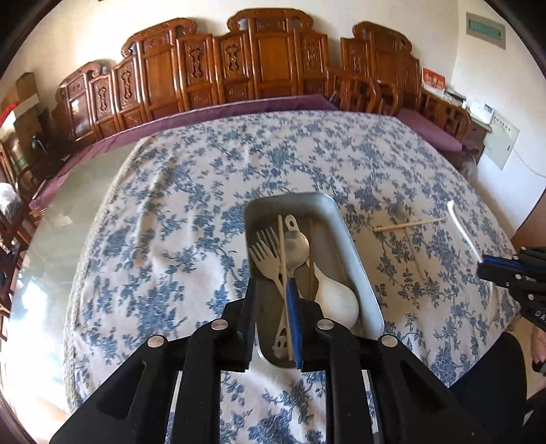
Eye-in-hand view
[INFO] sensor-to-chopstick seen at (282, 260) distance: 0.257 m.
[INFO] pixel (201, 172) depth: 0.413 m.
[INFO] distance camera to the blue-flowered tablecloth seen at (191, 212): 0.341 m.
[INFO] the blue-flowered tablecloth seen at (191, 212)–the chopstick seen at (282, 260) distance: 0.186 m.
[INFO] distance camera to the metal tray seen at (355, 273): 0.228 m.
